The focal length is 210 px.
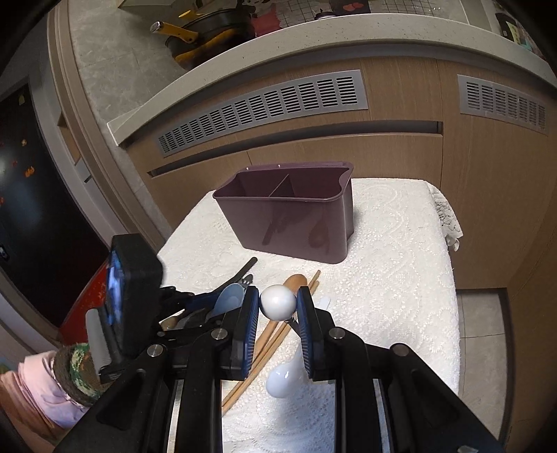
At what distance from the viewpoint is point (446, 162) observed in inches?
12.34

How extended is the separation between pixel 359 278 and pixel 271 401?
0.17 m

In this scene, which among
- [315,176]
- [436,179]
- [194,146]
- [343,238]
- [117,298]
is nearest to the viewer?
[117,298]

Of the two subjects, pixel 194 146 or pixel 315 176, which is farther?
pixel 194 146

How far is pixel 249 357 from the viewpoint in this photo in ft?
0.25

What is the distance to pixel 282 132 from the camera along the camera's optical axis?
0.42m

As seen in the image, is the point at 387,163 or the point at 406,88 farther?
the point at 387,163

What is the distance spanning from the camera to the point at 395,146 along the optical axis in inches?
13.63

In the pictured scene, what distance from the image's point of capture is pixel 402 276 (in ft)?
0.75

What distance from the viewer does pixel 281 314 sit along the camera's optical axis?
0.11 metres

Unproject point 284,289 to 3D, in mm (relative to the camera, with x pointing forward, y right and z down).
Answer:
(116, 4, 29)

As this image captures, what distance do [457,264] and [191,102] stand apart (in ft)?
2.79

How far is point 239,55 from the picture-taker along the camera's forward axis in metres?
0.29

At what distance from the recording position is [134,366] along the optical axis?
0.171 ft

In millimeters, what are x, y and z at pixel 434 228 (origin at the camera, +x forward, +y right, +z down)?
(260, 236, -13)

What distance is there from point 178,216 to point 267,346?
0.70m

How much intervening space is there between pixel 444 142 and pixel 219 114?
488 millimetres

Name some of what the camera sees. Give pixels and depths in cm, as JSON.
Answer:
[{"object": "metal spoon", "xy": [277, 302], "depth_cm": 11.1}, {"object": "white spoon", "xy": [284, 380], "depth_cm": 18.3}, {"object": "purple utensil holder", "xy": [289, 220], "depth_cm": 25.4}, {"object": "bench", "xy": [400, 244], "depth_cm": 26.3}]
